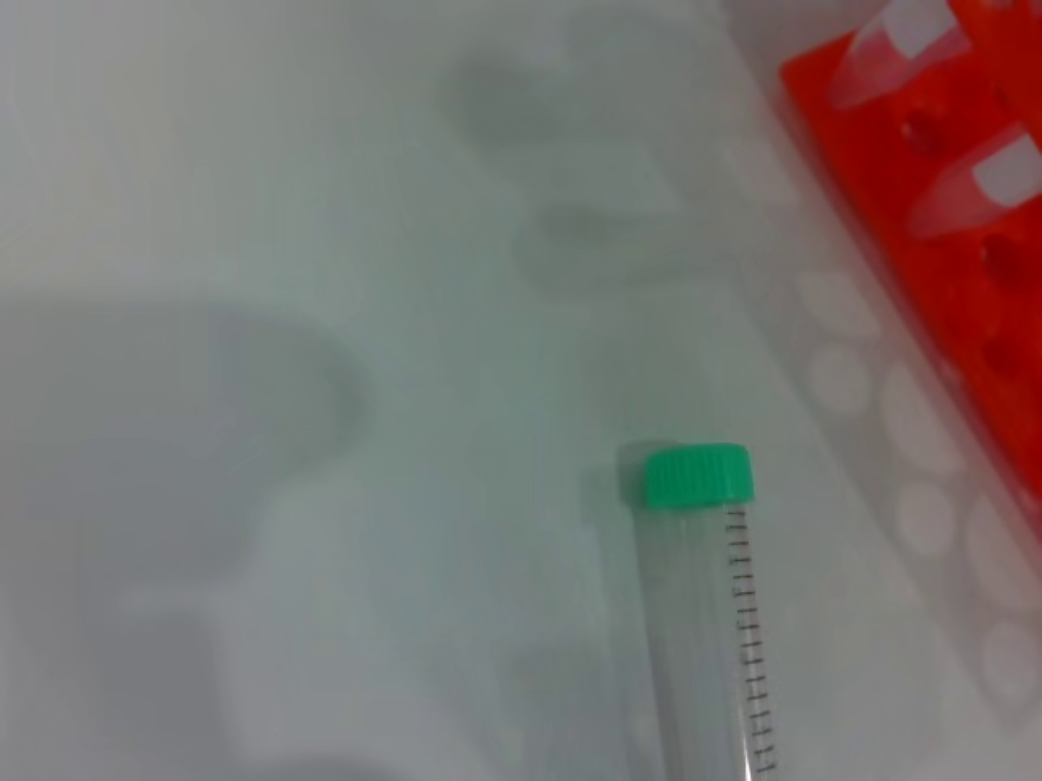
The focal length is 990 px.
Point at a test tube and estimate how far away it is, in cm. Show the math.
Location: (692, 524)
Edges: (647, 620), (758, 610)
Span in the image = sqrt((758 - 647)^2 + (620 - 610)^2) = 111 px
Actual span: about 2.2 cm
Distance from the camera = focal length * actual span / span in the image = 990 * 2.2 / 111 = 19.6 cm
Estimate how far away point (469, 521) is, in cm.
17.8
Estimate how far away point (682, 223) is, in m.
0.212
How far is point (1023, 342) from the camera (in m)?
0.221
